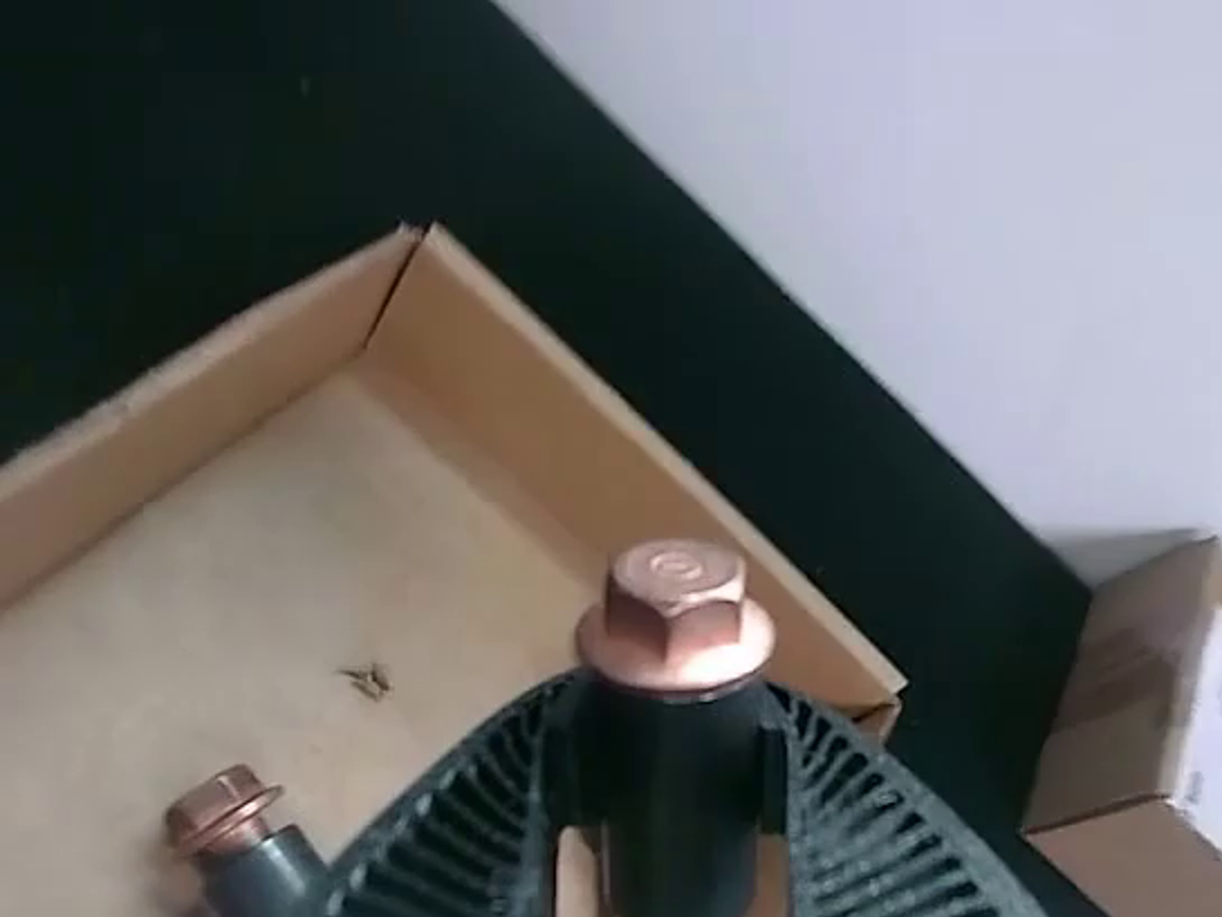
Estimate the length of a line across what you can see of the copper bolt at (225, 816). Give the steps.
True span ≈ 1.6 cm
Opposite edges: (208, 781), (242, 849)
Apparent span = √((242 − 208)² + (849 − 781)²) = 76 px
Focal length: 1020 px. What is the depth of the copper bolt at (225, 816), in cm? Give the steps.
Depth = focal length × true span ÷ apparent span = 1020 × 1.6 ÷ 76 = 21.5 cm
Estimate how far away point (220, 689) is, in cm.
22.2
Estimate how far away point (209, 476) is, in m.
0.242
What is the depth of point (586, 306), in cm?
34.4
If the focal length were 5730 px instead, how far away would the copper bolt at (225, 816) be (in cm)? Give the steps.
Depth = focal length × true span ÷ apparent span = 5730 × 1.6 ÷ 76 = 120.6 cm
